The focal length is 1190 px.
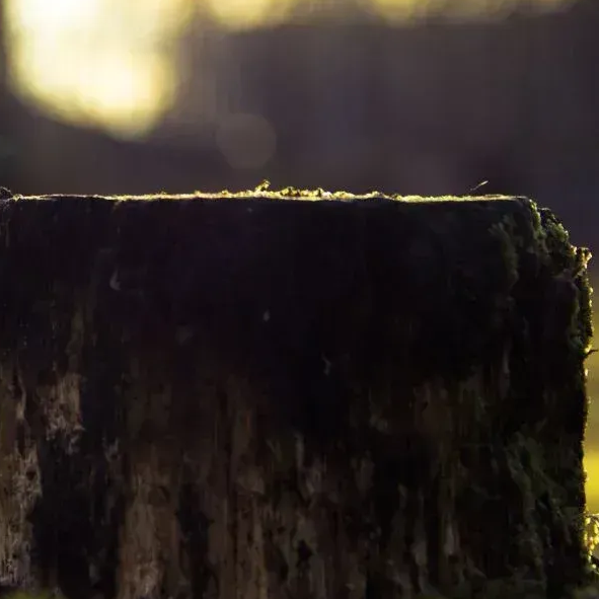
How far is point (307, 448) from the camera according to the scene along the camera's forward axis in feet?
9.14

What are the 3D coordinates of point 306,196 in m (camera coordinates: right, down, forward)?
(0.02, -0.25, 2.91)

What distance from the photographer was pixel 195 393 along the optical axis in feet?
9.17

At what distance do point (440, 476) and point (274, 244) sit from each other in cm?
68

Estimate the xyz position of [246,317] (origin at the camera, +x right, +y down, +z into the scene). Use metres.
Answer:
(-0.12, 0.04, 2.77)

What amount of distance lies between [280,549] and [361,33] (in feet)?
136

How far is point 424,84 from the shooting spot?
1620 inches

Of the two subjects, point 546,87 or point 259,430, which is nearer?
point 259,430

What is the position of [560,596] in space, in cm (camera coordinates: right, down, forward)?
(64, 73, 301)

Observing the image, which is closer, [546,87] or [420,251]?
[420,251]

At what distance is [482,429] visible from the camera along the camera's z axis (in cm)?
293

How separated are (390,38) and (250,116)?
6.08 metres

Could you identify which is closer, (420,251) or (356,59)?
(420,251)

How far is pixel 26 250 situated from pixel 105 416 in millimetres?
464

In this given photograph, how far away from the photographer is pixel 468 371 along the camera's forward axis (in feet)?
9.52

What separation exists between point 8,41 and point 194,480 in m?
20.3

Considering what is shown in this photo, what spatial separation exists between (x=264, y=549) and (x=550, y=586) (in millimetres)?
754

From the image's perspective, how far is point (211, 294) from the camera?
277cm

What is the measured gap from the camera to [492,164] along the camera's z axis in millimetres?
38580

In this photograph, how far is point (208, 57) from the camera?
43.6 meters

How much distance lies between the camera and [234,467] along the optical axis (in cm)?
279
